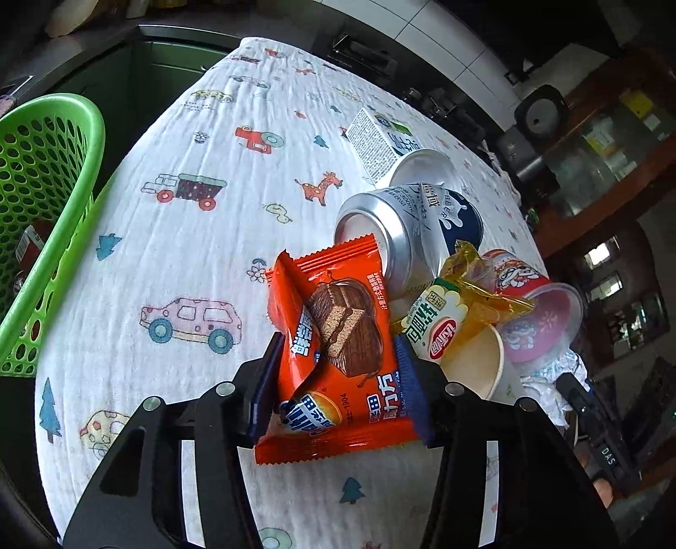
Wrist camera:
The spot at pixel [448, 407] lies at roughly 0.069 meters from the camera.
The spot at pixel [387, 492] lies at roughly 0.117 meters from the camera.
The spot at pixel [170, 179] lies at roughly 0.139 meters from the camera.
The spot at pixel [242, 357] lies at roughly 0.120 meters from the camera.
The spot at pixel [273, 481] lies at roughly 0.096 meters from the camera.
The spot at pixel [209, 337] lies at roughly 0.116 meters from the camera.
